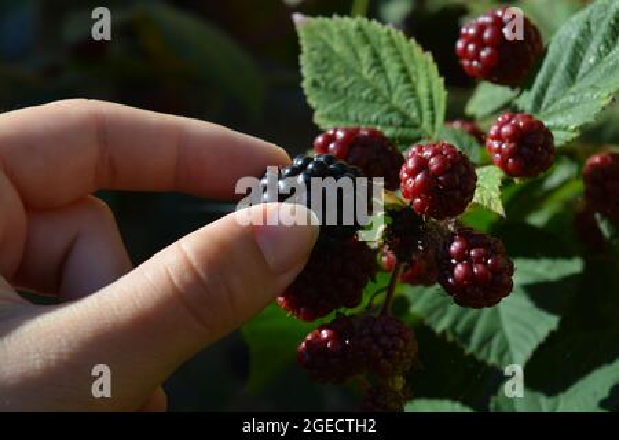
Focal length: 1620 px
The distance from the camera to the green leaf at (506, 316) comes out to 37.4 centimeters.
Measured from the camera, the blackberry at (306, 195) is 32.5 centimeters away.
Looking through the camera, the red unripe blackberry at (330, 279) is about 32.8 centimeters away.
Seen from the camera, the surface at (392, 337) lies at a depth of 32.3 centimeters.
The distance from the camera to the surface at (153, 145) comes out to 39.8 centimeters.
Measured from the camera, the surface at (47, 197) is 38.8 centimeters away.
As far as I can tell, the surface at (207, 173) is 39.7 centimeters from the camera.
